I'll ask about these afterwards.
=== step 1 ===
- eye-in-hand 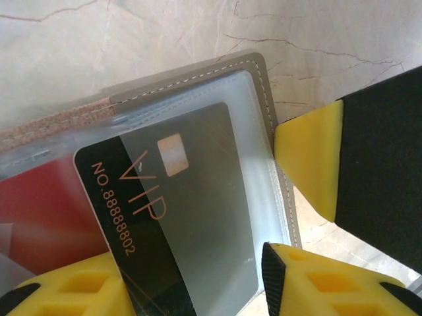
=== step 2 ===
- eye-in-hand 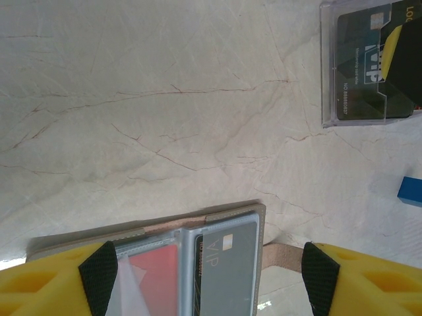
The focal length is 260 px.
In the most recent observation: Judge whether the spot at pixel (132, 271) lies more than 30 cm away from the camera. no
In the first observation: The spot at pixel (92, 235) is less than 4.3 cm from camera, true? no
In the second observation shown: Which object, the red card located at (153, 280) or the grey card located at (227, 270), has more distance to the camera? Of the pair the red card located at (153, 280) and the grey card located at (227, 270), the one farther out is the grey card.
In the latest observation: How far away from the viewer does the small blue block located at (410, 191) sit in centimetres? The picture puts the small blue block located at (410, 191) at a depth of 35.5 cm.
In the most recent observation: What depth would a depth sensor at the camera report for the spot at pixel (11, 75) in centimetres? The z-distance from the camera to the spot at pixel (11, 75) is 11.2 cm.
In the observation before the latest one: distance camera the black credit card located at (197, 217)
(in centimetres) From the lens, the black credit card located at (197, 217) is about 8.5 cm away.
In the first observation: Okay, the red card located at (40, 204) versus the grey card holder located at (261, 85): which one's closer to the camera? The nearer to the camera, of the red card located at (40, 204) and the grey card holder located at (261, 85), is the red card.
